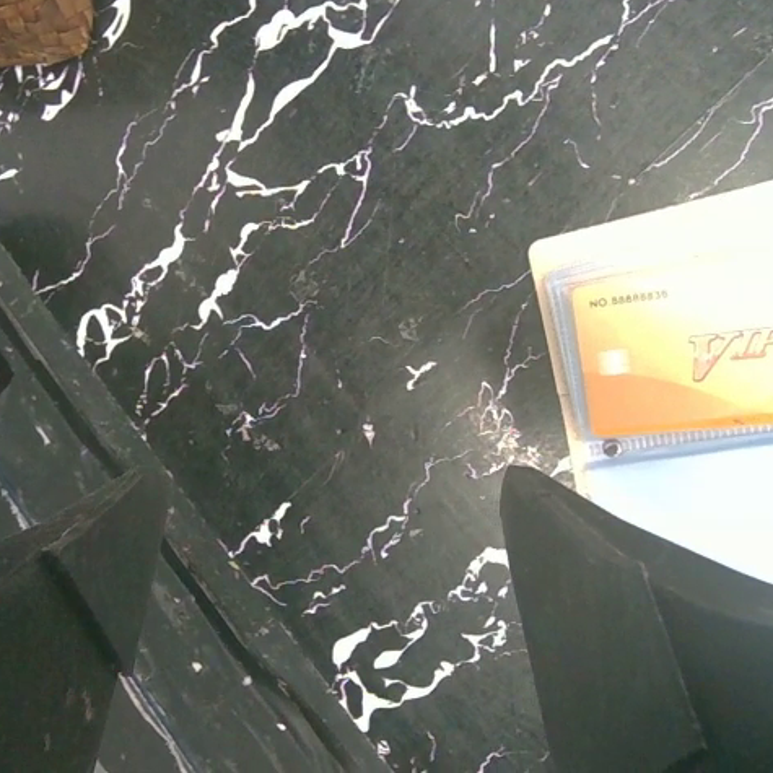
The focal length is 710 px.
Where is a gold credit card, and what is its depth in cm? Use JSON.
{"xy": [726, 342], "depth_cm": 22.9}
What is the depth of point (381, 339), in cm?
29.7
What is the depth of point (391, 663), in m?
0.31
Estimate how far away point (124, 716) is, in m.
0.38
